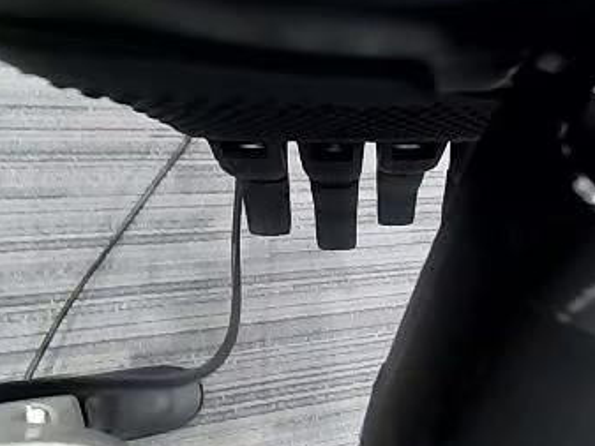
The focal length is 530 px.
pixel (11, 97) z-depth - 23.1in
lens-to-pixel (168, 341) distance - 22.3in
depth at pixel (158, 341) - 22.2in
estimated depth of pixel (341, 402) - 23.3in
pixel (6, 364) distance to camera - 21.7in
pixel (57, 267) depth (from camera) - 22.4in
